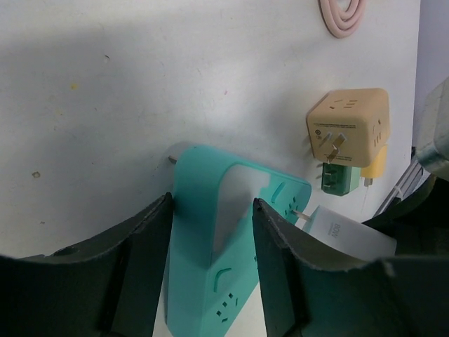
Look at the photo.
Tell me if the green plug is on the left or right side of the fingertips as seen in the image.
right
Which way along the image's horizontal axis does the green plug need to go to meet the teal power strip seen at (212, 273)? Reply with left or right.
left
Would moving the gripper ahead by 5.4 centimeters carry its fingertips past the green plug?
no
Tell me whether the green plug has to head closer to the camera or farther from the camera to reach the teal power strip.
closer
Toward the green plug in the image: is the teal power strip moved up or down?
up
